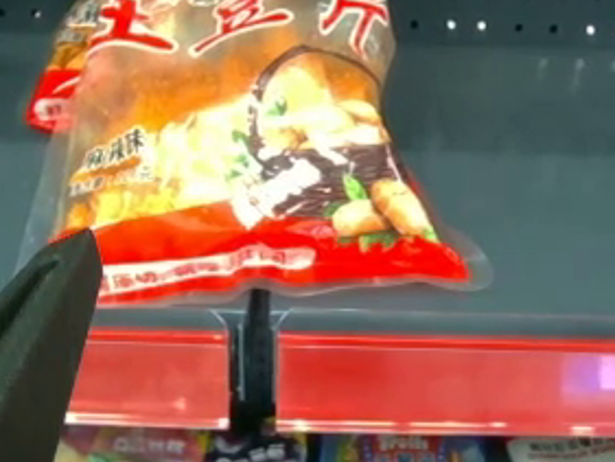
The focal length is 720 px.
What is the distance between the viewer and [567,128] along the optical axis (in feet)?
1.401

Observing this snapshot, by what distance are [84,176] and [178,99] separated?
0.164ft

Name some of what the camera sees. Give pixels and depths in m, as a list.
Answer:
- shelf lip (546, 377): 0.303 m

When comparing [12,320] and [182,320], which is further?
[182,320]

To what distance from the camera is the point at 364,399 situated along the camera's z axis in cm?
30.7

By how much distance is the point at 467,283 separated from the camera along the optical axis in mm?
316

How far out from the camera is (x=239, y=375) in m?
0.305

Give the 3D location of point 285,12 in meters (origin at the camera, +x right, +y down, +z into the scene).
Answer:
(-0.009, -0.094, 0.317)

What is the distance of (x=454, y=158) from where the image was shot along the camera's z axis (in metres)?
0.401

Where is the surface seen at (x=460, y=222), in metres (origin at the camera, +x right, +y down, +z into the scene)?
(0.076, -0.004, 0.355)

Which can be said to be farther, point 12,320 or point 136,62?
point 136,62

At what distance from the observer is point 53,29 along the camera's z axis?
0.512 metres

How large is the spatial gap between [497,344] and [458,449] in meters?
0.411

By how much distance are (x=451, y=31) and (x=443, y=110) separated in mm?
88

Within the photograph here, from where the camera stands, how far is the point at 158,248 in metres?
0.287

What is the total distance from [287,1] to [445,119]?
151mm

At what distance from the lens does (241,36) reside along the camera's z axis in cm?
31.4
